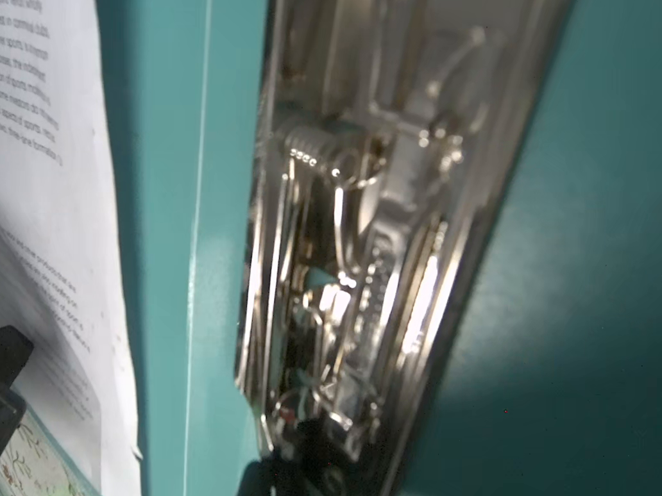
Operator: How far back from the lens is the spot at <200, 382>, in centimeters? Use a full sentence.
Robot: The spot at <200, 382> lies at roughly 10.7 centimeters from the camera.
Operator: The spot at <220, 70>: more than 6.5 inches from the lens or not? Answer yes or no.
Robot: no
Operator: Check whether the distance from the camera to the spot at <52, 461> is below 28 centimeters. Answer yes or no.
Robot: yes
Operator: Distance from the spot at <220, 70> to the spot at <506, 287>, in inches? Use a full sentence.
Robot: The spot at <506, 287> and the spot at <220, 70> are 2.2 inches apart.
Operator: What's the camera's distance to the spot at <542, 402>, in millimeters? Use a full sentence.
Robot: The z-distance from the camera to the spot at <542, 402> is 62 millimeters.
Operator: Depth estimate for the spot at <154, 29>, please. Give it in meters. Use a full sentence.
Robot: The range from the camera to the spot at <154, 29> is 0.081 meters.
